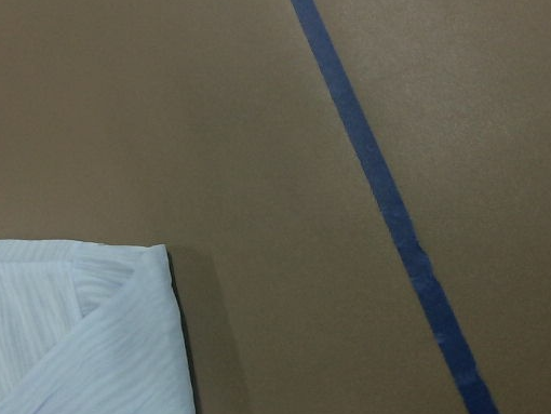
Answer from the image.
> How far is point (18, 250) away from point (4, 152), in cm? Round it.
6 cm
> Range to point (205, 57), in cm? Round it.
26 cm
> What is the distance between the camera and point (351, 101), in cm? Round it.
23 cm
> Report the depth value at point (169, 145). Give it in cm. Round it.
25 cm
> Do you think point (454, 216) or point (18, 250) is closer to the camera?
Point (454, 216)
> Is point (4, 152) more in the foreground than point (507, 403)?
No
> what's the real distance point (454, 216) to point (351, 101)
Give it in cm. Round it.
7 cm
